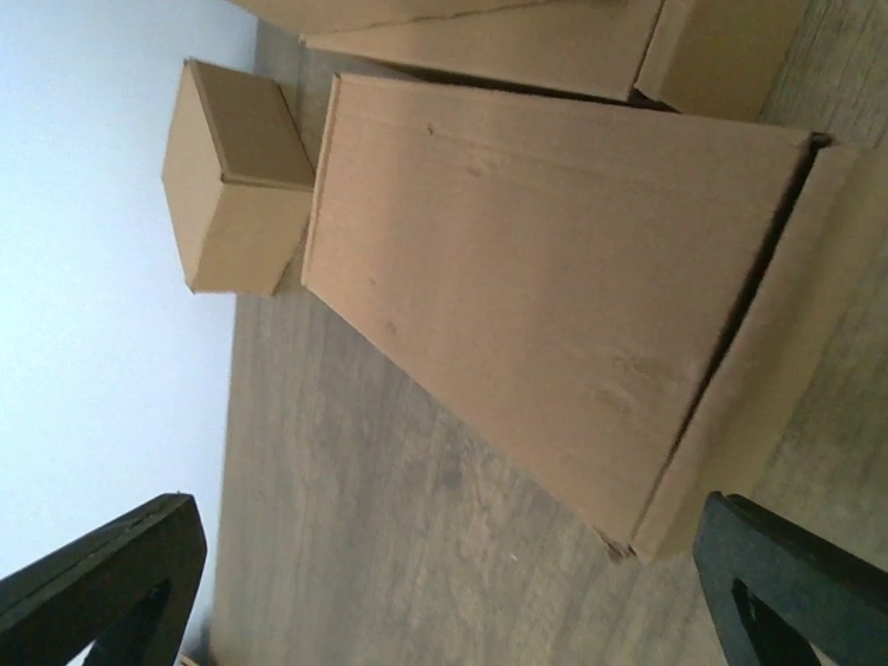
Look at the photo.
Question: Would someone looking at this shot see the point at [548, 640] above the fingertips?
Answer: No.

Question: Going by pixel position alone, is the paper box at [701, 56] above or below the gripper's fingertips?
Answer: The paper box at [701, 56] appears above the gripper's fingertips in the 2D image.

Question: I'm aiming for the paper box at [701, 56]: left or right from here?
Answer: Right!

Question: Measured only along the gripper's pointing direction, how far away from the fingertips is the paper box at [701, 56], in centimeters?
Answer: Close to 6.1 centimeters.

